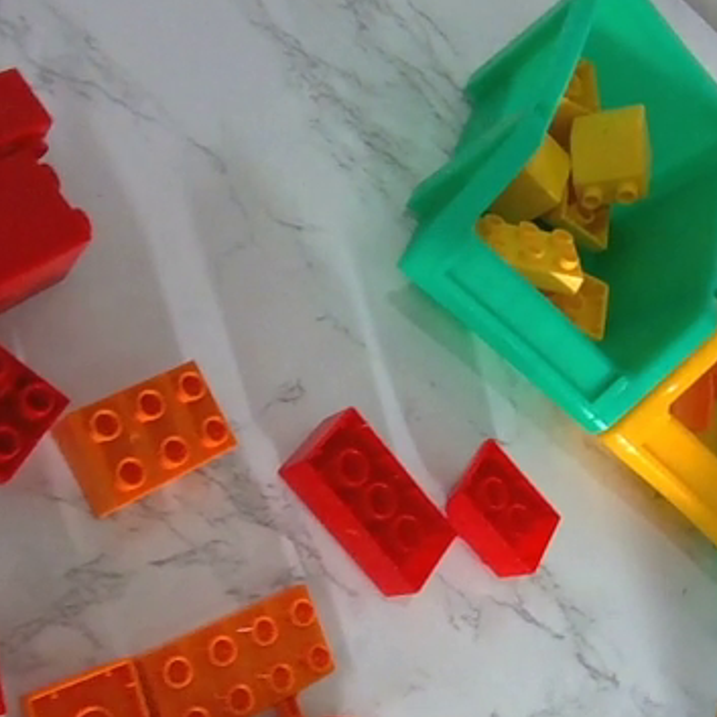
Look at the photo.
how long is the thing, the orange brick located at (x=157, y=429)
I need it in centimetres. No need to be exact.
~5 cm.
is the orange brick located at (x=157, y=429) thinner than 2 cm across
No.
